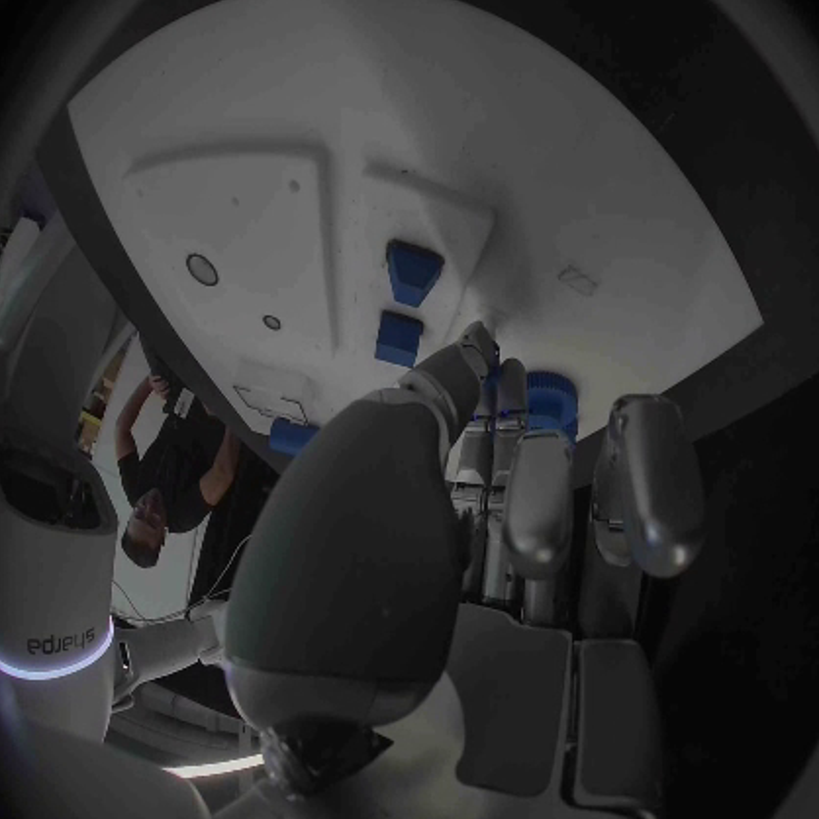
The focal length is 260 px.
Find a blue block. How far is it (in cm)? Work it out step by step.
Position in the image: (398, 337)
Edge pixels: (379, 335), (417, 343)
Apparent size = sqrt((417 - 379)^2 + (343 - 335)^2) = 39 px
Actual size: about 1.9 cm
Distance from the camera = focal length * actual size / apparent size = 260 * 1.9 / 39 = 12.7 cm
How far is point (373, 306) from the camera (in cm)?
12.5
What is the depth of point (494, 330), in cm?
13.8
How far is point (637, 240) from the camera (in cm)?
7.7
